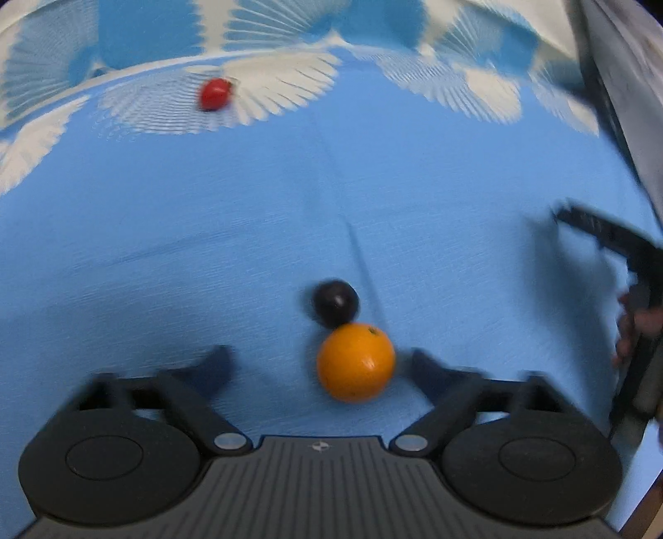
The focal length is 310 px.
Measured in 3D, the distance from the small dark round fruit seen at (335,303) to the round orange fruit seen at (356,362) is 3 cm.
The additional distance from the camera to the small red fruit seen at (214,94), beyond the round orange fruit seen at (356,362), is 9 cm.
The distance separating the small red fruit seen at (214,94) and the point at (246,273) is roughly 17 cm.
The camera depth at the point at (246,273) is 17 cm.
Relative to the camera, the small dark round fruit seen at (335,303) sits at a depth of 16 cm.
Between the point at (130,438) and the point at (399,281), the lens is nearest to the point at (130,438).
Between the point at (490,398) and the point at (472,177), the lens is nearest to the point at (490,398).
